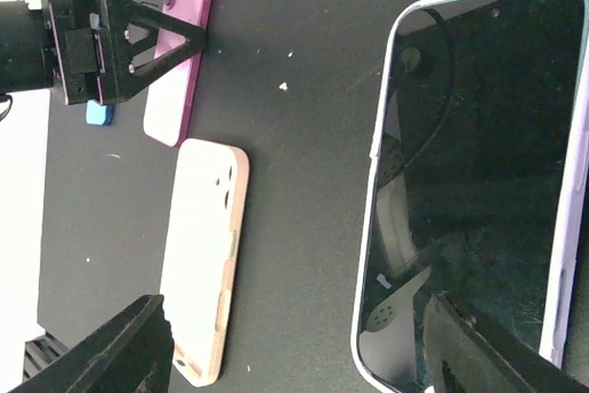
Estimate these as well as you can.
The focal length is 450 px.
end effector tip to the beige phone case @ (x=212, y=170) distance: 8.0 inches
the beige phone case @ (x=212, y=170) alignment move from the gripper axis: left by 2.1 inches, down by 2.4 inches
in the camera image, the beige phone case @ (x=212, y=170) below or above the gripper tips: above
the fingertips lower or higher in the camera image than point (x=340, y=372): higher
